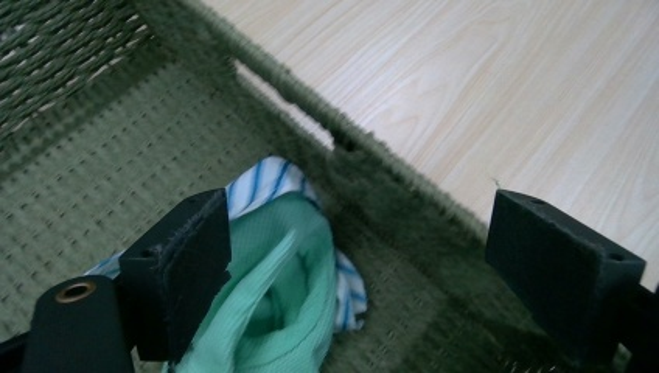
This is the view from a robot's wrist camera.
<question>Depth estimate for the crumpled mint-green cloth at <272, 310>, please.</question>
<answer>~20.2 cm</answer>
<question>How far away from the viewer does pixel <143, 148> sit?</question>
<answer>~26.5 cm</answer>
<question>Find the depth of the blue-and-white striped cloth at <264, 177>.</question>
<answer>~17.0 cm</answer>
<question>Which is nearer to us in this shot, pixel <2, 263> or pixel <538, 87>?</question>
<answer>Pixel <2, 263></answer>
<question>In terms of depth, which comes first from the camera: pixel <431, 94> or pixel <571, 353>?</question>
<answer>Pixel <571, 353></answer>
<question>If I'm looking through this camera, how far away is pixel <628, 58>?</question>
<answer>~29.1 cm</answer>
